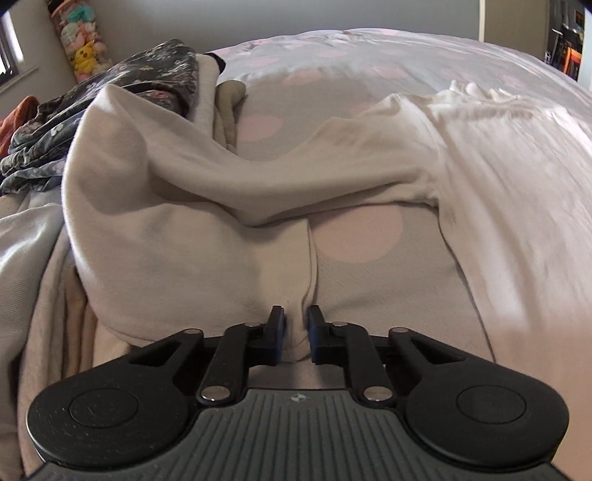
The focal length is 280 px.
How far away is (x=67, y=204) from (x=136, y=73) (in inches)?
8.49

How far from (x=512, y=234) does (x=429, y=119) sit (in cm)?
17.4

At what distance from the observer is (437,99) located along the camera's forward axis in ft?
1.016

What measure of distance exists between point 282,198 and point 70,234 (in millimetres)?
134

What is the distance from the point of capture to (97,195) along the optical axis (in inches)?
4.58

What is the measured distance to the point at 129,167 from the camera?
0.130 m

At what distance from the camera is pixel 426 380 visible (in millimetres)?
61

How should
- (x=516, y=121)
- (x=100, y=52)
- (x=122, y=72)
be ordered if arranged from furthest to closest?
(x=100, y=52), (x=516, y=121), (x=122, y=72)

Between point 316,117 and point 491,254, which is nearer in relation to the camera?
point 491,254

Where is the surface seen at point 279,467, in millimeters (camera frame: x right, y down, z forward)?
(-3, 40, 39)

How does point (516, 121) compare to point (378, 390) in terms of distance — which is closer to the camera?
point (378, 390)

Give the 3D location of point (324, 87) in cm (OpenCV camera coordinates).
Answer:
(4.1, -24.1, 36.7)

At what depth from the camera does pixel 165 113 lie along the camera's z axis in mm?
159

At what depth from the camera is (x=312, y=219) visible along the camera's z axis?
8.31 inches

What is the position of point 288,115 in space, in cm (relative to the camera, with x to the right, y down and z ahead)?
(-1.2, -16.6, 31.9)

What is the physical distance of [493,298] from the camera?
0.148 m

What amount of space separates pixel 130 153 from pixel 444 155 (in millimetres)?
260

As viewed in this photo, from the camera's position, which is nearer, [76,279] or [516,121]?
[76,279]

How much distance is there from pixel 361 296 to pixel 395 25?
5.863 feet

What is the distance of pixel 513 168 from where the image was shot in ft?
0.716

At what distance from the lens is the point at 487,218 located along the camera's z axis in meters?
0.187

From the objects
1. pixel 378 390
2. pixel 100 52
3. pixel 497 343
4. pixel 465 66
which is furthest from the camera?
pixel 100 52

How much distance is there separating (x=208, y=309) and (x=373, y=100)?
33.4cm
